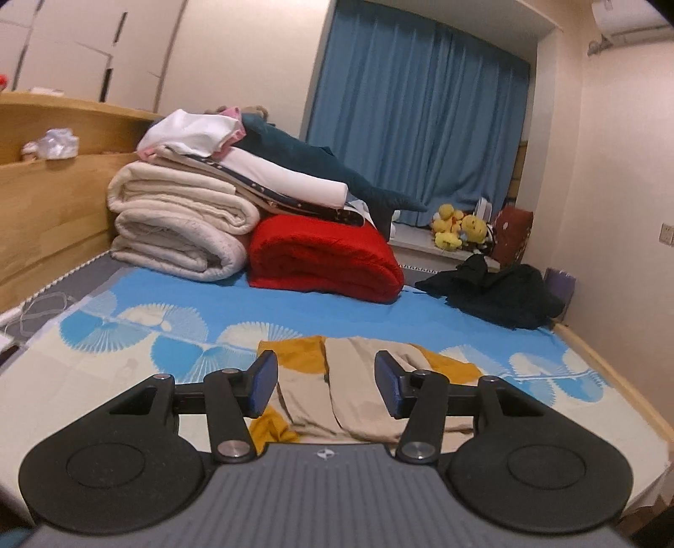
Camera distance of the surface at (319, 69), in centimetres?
Approximately 173.9 cm
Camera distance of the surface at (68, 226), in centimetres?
Approximately 80.0 cm
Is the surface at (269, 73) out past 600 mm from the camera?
Yes
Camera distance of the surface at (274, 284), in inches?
Approximately 44.3 in
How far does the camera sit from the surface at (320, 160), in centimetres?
Approximately 120.7 cm
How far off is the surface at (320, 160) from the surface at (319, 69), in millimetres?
Approximately 1062 mm
